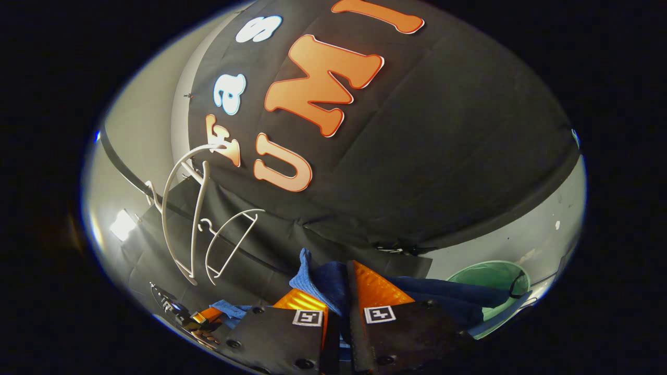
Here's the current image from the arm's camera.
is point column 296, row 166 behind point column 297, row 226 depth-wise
No.
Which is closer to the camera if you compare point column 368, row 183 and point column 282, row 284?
Point column 368, row 183.
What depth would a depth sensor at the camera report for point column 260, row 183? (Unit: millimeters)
Roughly 867 mm.
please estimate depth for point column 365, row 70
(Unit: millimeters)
Roughly 380 mm.
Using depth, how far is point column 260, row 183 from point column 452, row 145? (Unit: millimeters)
Roughly 930 mm.
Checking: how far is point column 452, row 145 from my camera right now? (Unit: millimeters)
Roughly 476 mm.
